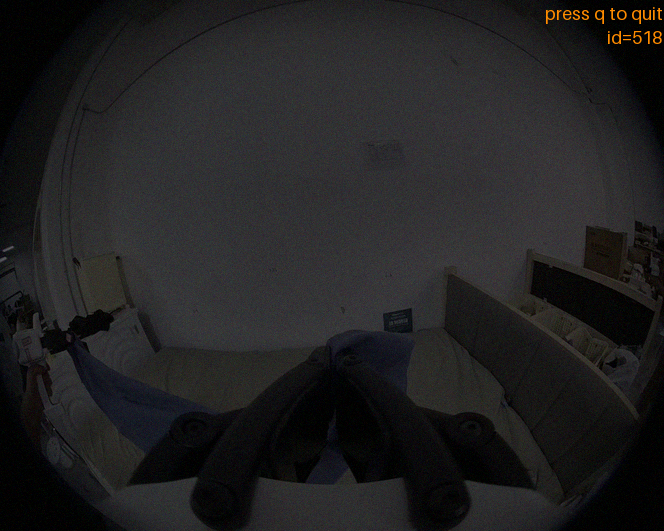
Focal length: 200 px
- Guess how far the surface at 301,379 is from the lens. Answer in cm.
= 7.3
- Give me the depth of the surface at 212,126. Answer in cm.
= 84.1
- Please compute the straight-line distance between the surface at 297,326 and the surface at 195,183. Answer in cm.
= 106.5
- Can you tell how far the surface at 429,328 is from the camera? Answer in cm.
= 102.1
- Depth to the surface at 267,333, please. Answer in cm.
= 111.7
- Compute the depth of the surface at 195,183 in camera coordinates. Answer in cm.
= 92.4
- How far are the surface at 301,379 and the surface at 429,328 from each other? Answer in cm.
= 115.7
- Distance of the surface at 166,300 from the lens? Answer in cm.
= 110.2
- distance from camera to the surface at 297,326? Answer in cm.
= 110.3
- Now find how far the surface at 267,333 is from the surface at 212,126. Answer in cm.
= 133.1
